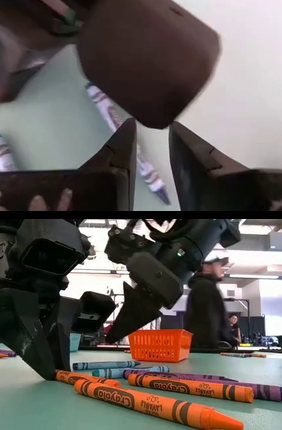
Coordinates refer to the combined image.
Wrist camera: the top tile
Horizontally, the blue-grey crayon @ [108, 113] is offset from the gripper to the left.
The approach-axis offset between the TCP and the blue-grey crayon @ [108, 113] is 0.032 metres.
